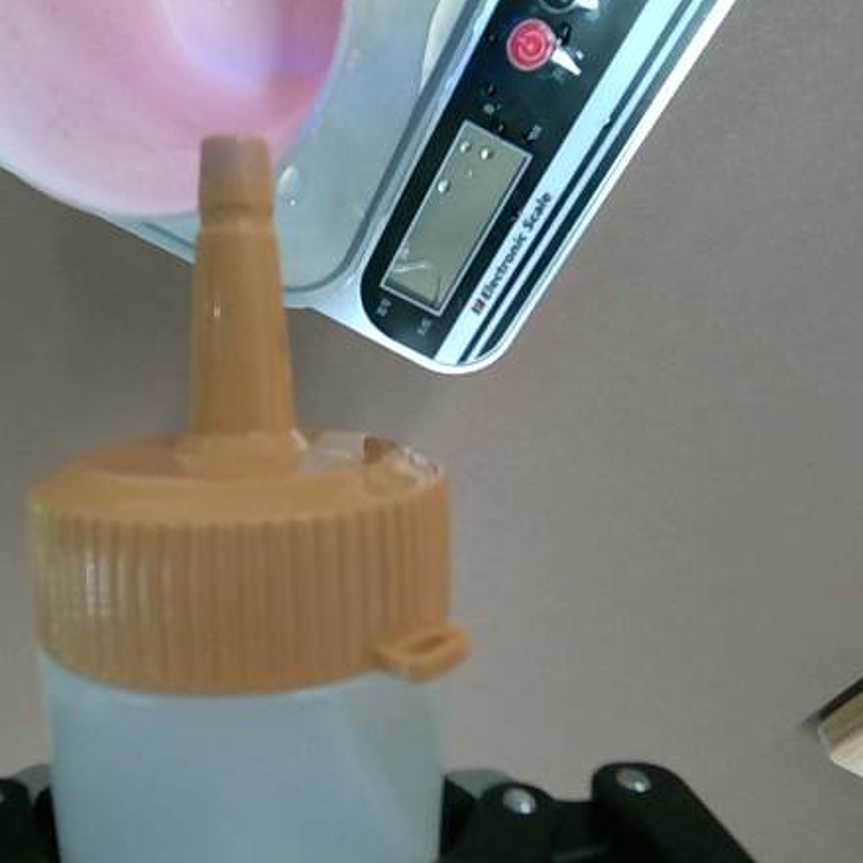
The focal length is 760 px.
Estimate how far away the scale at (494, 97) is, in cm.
20.6
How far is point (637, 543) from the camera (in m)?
0.291
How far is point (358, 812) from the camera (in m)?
0.085
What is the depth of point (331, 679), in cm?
8.0
